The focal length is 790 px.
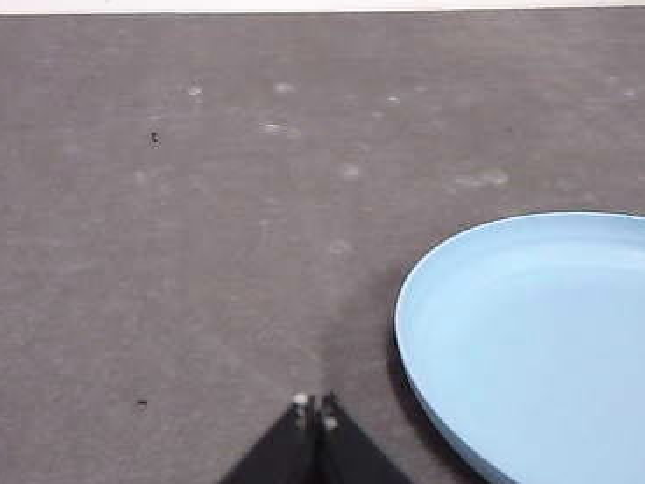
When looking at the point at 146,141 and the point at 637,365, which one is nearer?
the point at 637,365

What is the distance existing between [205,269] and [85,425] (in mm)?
111

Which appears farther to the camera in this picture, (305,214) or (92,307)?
(305,214)

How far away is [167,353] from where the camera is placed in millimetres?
328

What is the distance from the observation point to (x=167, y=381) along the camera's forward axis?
312 mm

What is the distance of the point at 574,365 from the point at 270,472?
250 mm

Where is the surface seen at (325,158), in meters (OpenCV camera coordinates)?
(0.002, -0.052, 0.498)

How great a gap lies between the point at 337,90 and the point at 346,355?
313 mm

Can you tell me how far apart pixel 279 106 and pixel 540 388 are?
0.319 metres

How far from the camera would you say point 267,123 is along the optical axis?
1.776 feet

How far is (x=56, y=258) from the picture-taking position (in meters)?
0.385

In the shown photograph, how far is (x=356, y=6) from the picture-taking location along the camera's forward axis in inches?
30.99

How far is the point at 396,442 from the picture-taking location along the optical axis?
0.291 metres

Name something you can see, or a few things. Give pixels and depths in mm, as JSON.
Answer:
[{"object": "plate", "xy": [644, 386], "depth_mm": 316}]

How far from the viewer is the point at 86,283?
0.368 meters

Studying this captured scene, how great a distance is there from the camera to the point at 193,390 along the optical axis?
0.309m

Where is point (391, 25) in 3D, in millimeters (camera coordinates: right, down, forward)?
(64, -202, 749)

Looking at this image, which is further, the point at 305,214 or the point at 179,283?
the point at 305,214
